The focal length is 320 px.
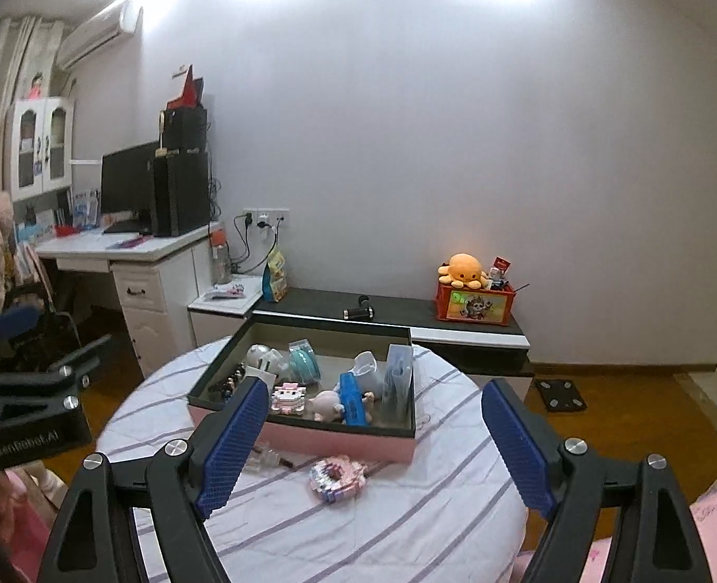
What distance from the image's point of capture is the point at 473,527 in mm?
244

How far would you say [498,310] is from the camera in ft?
4.210

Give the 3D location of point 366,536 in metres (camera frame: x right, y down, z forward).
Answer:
(0.005, 0.233, 0.243)

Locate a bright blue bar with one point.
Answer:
(355, 400)

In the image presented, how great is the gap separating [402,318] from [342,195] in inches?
23.73

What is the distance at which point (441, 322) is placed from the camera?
1.322 m

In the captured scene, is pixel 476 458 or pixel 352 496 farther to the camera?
pixel 476 458

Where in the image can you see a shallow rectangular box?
(328,441)

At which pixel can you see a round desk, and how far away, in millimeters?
[328,530], 248 millimeters

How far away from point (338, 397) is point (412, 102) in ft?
4.177

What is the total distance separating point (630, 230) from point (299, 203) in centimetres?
171.0

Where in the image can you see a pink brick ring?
(337, 479)

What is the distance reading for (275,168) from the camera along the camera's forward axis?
139.1 cm

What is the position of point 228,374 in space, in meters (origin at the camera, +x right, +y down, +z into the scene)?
(-0.195, 0.123, 0.445)

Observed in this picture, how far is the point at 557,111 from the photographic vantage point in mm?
1101

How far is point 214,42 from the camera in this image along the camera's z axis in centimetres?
116.4

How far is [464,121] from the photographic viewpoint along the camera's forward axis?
3.948 ft

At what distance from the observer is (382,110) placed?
4.058 feet

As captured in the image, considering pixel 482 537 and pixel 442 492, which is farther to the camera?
pixel 442 492

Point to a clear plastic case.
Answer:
(398,376)

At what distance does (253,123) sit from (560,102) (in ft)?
4.730

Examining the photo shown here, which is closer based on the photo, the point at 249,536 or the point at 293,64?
the point at 249,536
